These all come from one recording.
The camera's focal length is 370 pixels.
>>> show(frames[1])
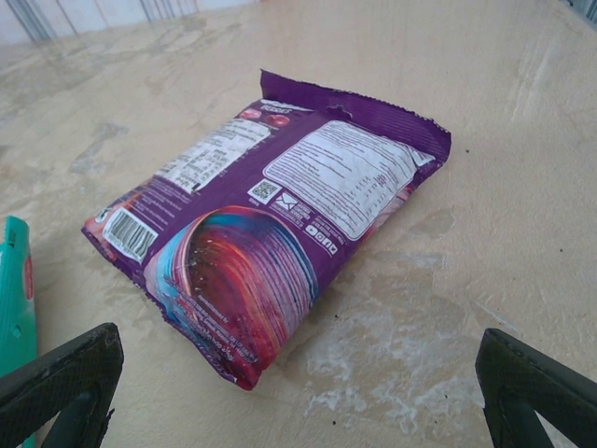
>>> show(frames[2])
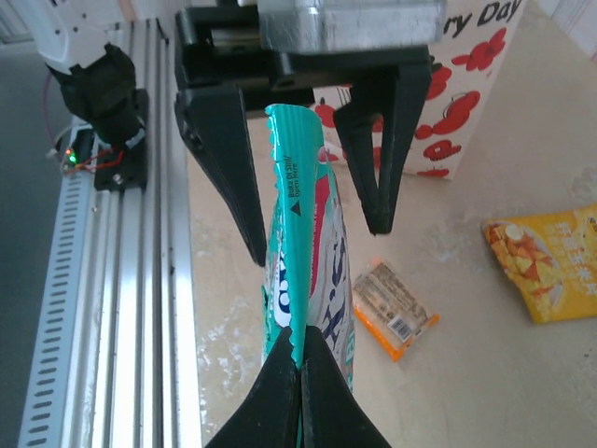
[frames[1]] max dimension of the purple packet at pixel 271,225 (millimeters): 155
